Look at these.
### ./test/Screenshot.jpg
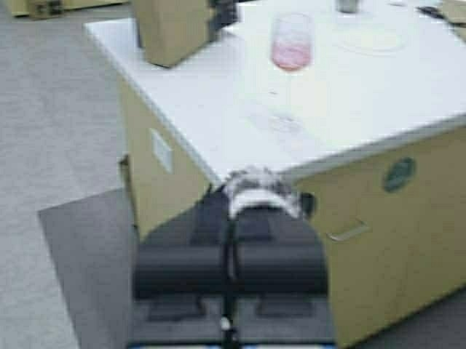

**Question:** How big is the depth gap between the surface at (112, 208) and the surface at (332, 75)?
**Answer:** The range offset of the surface at (112, 208) beyond the surface at (332, 75) is 0.84 metres.

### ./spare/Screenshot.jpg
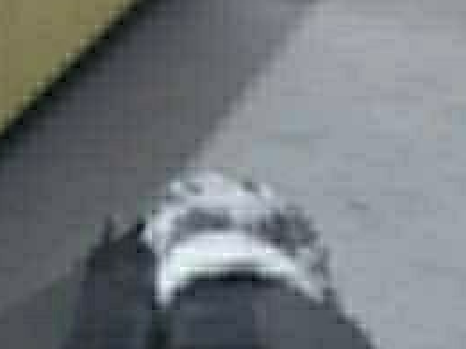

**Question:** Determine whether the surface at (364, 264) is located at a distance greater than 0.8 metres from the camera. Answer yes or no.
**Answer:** Yes.

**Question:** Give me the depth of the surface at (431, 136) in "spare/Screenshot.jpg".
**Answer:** The estimated depth of the surface at (431, 136) in "spare/Screenshot.jpg" from the camera is 2.26 metres.

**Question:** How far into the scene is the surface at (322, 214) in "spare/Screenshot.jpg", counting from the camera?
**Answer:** The scene depth at the surface at (322, 214) in "spare/Screenshot.jpg" is 2.04 metres.

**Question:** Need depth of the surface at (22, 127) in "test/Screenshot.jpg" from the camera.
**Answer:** The depth of the surface at (22, 127) in "test/Screenshot.jpg" is 2.58 metres.

